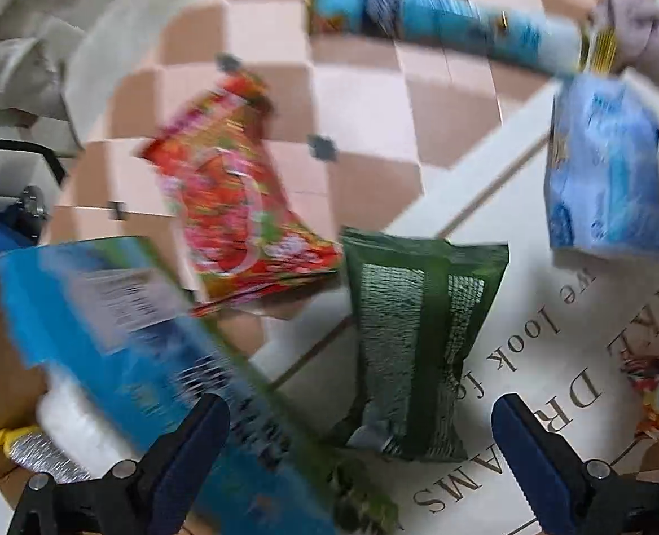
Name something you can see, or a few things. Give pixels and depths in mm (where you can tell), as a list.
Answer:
- long blue tube pack [430,17]: 146 mm
- round checkered rug [368,102]: 177 mm
- green pouch [413,333]
- light blue pack [605,169]: 119 mm
- blue carton [176,367]: 155 mm
- red snack bag [238,198]: 170 mm

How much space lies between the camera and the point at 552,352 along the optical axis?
6.26 inches

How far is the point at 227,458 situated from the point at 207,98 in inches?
7.61

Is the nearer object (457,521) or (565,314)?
(565,314)

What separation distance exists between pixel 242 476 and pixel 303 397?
0.240 ft

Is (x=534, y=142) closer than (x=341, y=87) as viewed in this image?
Yes

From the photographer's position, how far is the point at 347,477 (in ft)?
0.59

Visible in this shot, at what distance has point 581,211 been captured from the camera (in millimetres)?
127

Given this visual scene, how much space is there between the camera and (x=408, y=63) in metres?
0.17

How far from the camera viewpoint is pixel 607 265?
0.15 m

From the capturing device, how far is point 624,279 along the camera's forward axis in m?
0.14

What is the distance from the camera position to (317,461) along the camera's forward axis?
176 mm

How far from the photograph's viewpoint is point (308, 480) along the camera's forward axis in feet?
0.52

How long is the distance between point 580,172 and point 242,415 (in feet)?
0.69

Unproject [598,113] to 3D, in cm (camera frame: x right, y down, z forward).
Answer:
(12.9, -8.1, 11.8)

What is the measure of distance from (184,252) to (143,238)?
37 millimetres

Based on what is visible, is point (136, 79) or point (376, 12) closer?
point (376, 12)

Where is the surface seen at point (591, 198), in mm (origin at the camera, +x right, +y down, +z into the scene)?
(121, -36, 124)
